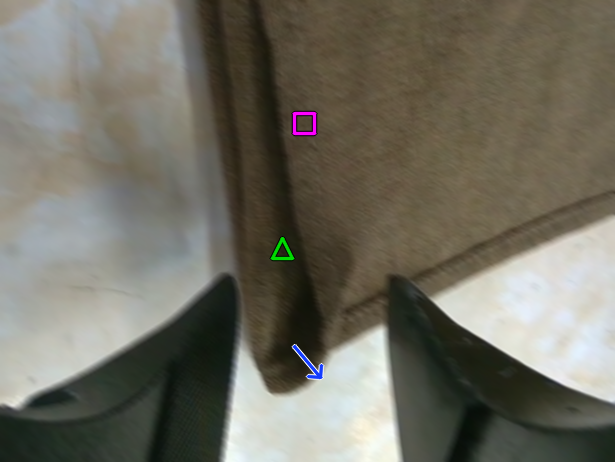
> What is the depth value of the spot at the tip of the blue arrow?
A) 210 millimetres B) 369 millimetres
A)
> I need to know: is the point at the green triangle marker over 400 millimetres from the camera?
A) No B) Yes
A)
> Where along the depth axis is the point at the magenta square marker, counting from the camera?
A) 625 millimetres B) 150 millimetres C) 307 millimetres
B)
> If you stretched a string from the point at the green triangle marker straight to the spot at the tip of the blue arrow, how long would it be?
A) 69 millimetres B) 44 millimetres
A)
